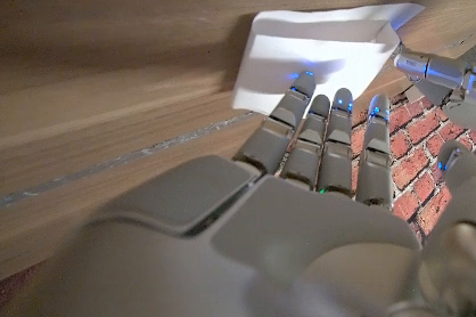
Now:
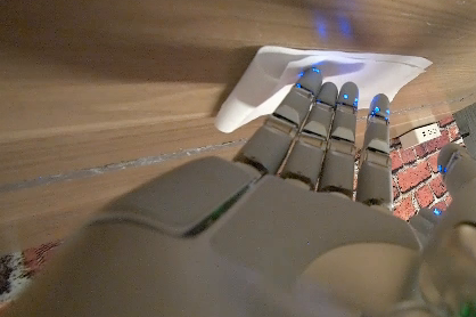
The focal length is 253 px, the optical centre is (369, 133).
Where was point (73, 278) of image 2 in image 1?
on the gripper
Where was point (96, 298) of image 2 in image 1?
on the gripper
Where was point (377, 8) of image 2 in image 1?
out of view
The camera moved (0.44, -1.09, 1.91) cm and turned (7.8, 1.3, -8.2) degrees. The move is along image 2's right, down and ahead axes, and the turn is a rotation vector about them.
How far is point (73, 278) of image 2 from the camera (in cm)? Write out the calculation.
Match in image 1: it moves with the camera, so can't triangulate
Estimated depth ~ 4.5 cm
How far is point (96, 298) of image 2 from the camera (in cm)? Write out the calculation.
Match in image 1: it moves with the camera, so can't triangulate
Estimated depth ~ 4.3 cm
